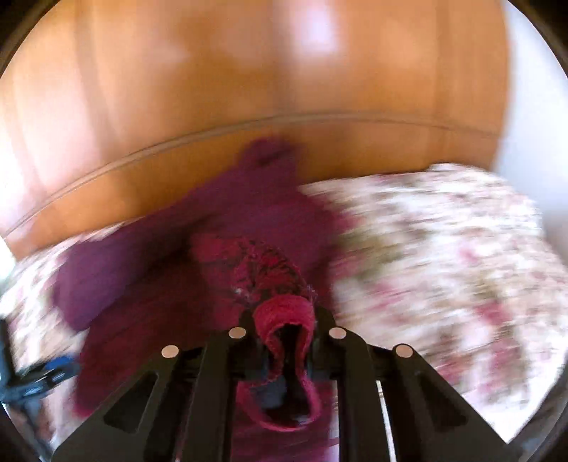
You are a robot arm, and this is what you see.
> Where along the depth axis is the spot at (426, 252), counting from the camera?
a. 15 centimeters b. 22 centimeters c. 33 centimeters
c
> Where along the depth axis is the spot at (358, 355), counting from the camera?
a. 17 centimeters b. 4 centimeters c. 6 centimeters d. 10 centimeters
c
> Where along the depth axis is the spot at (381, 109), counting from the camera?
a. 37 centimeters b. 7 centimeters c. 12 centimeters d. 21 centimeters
a
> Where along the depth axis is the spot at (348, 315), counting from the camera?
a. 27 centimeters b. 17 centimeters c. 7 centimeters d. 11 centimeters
a
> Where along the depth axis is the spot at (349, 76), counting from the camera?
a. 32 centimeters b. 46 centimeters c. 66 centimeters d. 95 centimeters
a
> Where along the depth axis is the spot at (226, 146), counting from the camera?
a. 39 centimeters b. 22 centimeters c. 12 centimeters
a
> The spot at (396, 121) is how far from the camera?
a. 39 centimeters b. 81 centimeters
a
